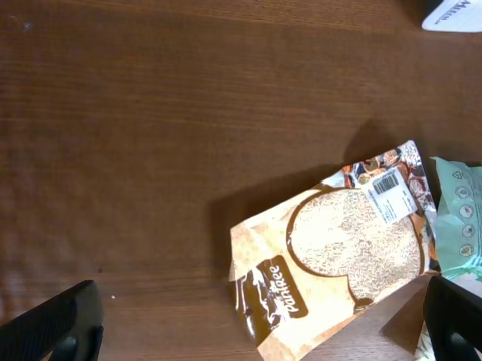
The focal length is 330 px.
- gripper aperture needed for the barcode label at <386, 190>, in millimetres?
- ~39 millimeters
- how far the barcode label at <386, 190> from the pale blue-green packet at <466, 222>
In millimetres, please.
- ~77 millimeters
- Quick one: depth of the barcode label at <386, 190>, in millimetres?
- ~332 millimeters
